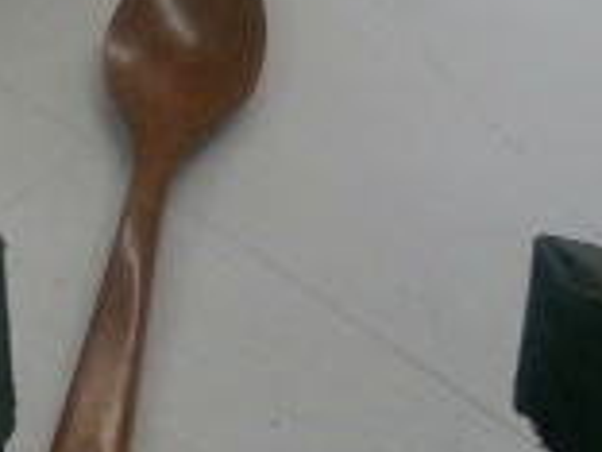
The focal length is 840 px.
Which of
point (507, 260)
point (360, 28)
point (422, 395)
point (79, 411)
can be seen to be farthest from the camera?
point (360, 28)

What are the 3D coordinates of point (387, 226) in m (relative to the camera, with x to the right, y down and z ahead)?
(0.020, 0.000, 0.202)

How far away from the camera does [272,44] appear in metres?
0.238

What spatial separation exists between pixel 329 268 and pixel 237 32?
0.225ft

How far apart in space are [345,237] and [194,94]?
5.1cm

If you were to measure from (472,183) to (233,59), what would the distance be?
0.221ft

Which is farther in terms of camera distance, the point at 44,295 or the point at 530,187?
the point at 530,187

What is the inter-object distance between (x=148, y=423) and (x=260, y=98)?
0.318 feet

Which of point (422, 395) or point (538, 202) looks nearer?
point (422, 395)

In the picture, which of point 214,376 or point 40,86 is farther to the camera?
point 40,86

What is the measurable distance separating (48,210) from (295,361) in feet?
0.224

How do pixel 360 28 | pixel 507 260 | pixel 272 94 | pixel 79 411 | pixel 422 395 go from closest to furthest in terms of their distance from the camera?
pixel 79 411 → pixel 422 395 → pixel 507 260 → pixel 272 94 → pixel 360 28

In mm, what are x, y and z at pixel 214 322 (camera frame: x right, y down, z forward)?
(-19, 21, 180)

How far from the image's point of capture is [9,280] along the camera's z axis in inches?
7.08

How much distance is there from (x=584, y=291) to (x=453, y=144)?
0.443 ft

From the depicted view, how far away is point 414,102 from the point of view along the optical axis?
0.230m

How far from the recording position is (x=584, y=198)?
0.216m

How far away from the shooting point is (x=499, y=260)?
20.0 centimetres

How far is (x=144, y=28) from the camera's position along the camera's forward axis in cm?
21.4

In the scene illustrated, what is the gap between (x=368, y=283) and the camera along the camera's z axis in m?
0.191

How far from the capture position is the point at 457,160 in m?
0.219

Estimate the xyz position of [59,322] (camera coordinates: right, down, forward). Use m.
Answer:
(-0.052, 0.021, 0.174)

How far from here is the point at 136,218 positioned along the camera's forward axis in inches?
7.23
